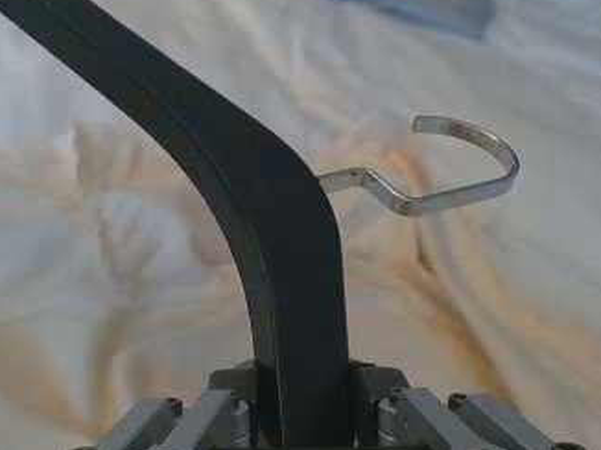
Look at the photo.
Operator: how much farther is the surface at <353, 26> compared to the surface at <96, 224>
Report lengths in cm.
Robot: around 46.9 cm
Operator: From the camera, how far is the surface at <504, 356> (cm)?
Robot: around 37.0 cm
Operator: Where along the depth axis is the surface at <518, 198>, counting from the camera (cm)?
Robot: around 57.8 cm
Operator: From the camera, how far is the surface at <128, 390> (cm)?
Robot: around 29.1 cm
